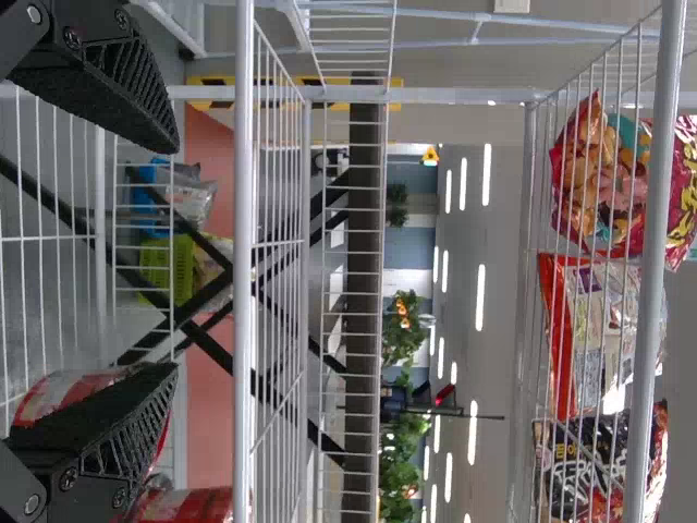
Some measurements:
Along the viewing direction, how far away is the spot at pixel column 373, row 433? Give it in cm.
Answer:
Around 49.2 centimeters.
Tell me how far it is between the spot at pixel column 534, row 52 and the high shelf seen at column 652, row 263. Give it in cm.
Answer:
Around 148.2 centimeters.
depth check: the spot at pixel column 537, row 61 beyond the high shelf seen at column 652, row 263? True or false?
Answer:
True.
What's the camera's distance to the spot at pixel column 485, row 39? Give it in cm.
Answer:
Around 136.6 centimeters.
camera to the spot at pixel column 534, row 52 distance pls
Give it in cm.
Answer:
Around 144.7 centimeters.
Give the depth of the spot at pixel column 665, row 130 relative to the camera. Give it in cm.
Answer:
Around 22.5 centimeters.
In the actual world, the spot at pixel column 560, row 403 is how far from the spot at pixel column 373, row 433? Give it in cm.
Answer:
Around 21.4 centimeters.
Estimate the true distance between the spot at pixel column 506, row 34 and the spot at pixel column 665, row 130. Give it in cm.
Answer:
Around 145.6 centimeters.
